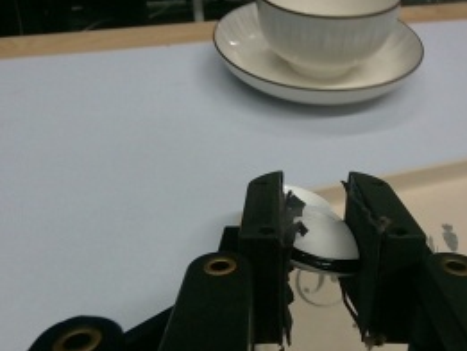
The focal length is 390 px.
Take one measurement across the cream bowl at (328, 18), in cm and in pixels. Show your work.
Physical size ≈ 9.9 cm
Opposite edges: (262, 28), (392, 28)
Size in the image = 392 - 262 = 130 px
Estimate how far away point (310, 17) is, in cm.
26.7
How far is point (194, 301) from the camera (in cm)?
6.4
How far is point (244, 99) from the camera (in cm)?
32.6
